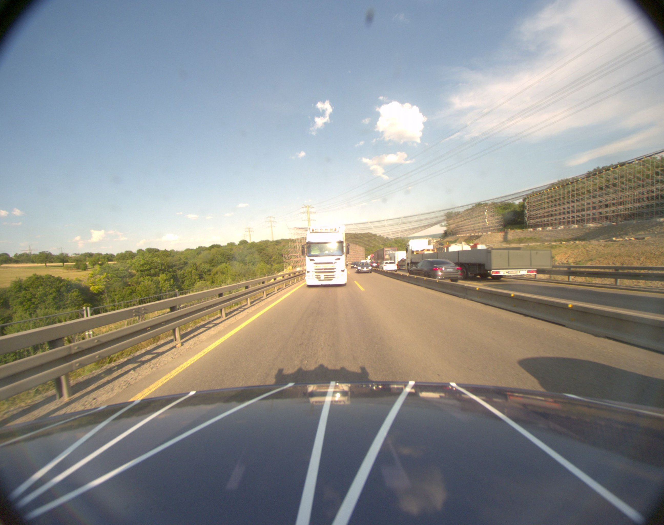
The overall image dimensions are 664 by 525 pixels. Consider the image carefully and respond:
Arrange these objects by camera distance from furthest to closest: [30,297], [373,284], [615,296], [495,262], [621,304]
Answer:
[30,297], [373,284], [495,262], [615,296], [621,304]

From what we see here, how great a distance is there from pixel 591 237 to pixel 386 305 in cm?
10449

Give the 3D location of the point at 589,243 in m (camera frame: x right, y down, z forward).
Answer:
(72.99, -6.08, 66.56)

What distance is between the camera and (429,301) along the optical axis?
878 centimetres

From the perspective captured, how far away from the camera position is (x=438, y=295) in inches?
398

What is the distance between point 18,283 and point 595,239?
563ft

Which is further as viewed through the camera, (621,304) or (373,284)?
(373,284)

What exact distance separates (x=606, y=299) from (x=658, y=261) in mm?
68528

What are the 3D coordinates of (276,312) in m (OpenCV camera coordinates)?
(-1.92, 1.60, 7.84)

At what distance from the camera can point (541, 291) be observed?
1033cm

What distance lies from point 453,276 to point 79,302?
105147 mm

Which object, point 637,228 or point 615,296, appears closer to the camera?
point 615,296

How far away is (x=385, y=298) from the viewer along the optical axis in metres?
9.87

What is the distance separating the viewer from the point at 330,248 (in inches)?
616

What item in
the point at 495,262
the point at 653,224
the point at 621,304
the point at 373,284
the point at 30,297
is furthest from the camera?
the point at 30,297

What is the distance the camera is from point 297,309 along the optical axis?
822 centimetres

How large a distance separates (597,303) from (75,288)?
114608mm

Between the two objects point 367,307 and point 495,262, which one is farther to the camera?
point 495,262

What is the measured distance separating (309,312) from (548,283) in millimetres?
13265

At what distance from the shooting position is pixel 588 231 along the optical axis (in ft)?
256

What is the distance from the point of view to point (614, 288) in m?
9.87

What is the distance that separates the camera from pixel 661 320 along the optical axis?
217 inches

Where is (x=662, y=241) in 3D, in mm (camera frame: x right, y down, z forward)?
(70785, -5057, 50102)
